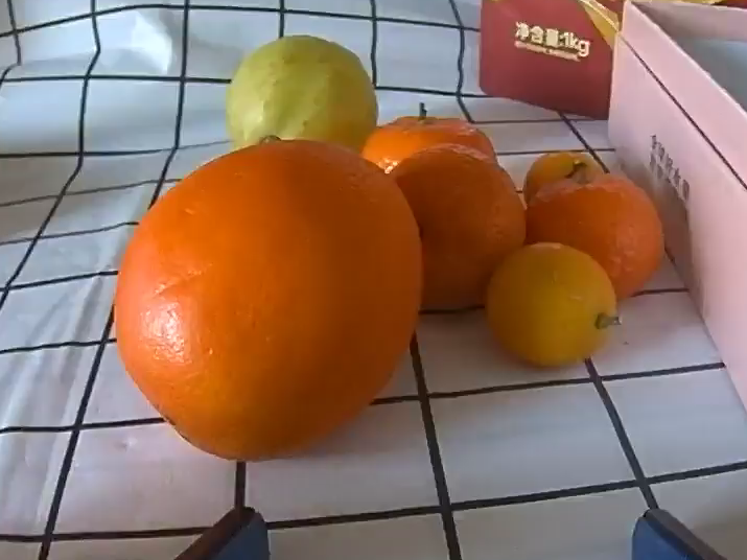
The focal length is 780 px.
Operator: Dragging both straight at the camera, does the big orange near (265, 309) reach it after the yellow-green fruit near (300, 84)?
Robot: no
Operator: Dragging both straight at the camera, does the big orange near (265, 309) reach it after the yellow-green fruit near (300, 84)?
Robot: no
